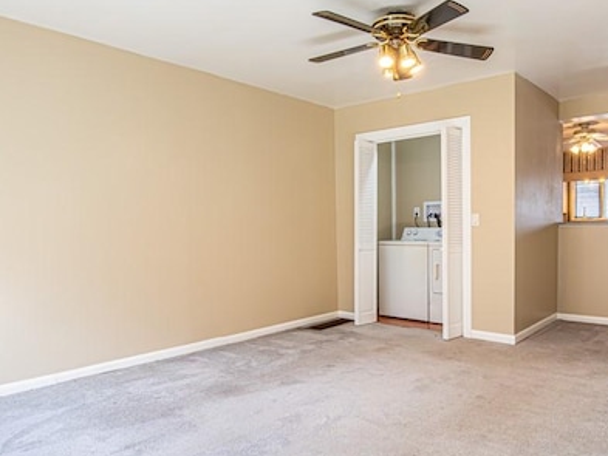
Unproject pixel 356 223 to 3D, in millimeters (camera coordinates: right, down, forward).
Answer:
(613, -48, 5545)

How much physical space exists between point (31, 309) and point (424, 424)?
2705mm

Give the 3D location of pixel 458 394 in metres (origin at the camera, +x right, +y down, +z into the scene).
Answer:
(1.00, 1.07, 3.01)

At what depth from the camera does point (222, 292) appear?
15.2 ft

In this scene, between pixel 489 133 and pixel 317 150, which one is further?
pixel 317 150

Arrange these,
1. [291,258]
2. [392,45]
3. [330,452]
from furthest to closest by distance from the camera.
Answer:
[291,258]
[392,45]
[330,452]

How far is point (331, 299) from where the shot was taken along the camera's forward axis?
5750 millimetres

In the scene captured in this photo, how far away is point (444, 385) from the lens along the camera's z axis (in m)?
3.21

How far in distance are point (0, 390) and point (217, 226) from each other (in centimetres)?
202

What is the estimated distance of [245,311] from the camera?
4.83m

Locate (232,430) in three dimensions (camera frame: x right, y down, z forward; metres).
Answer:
(-0.37, 1.10, 2.66)

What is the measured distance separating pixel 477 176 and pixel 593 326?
209 cm

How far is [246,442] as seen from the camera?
2493mm

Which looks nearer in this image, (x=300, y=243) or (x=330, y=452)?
(x=330, y=452)

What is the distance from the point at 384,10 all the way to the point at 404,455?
263cm

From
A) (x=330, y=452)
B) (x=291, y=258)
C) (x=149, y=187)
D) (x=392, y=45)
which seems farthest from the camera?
(x=291, y=258)

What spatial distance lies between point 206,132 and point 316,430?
2917 millimetres

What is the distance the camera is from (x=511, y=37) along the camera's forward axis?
3.56 metres

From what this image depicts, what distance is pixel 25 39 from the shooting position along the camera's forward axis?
3.58 metres

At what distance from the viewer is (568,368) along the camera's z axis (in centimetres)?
346

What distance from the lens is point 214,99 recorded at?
4.64 m

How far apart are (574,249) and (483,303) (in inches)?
61.8

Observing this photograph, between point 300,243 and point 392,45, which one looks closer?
point 392,45
